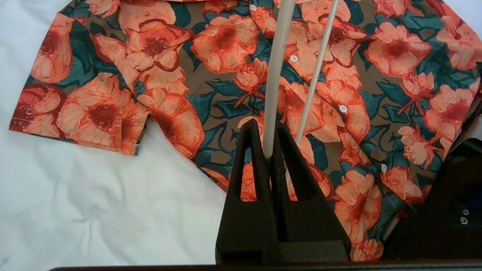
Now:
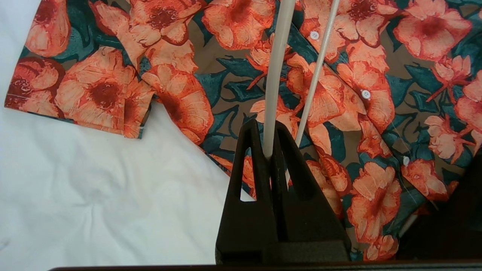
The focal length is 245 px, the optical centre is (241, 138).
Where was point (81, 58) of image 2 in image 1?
[82, 83]
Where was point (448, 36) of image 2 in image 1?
[412, 56]
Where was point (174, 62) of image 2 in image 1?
[167, 86]
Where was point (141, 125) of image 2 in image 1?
[137, 142]
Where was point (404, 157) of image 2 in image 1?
[382, 165]
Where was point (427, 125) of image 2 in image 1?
[401, 135]
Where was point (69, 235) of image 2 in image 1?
[67, 250]
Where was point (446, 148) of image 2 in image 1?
[419, 155]
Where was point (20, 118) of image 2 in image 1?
[23, 139]
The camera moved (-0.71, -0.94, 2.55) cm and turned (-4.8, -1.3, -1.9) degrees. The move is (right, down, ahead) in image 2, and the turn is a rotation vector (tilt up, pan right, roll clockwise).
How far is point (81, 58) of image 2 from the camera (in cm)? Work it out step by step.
Match in image 1: (82, 83)
Lens distortion: small
Without the rotation = (82, 83) rotated by (4.8, 1.3, 1.9) degrees = (88, 57)
Disparity in x = 88 - 81 = 7 px, too small to triangulate
Depth ~ 29.8 cm
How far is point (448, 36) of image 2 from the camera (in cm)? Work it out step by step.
Match in image 1: (412, 56)
Lens distortion: small
Without the rotation = (412, 56) rotated by (4.8, 1.3, 1.9) degrees = (429, 37)
Disparity in x = 429 - 448 = -19 px
Pixels from centre = 429 - 241 = 188 px
Depth = (focal length * move right - pixels from centre * move ahead) / disparity = (245 * (-0.71) - 188 * 2.55) / (-19) = (-173.95 - 479.4) / (-19) = -653.35 / (-19) = 34.4 cm
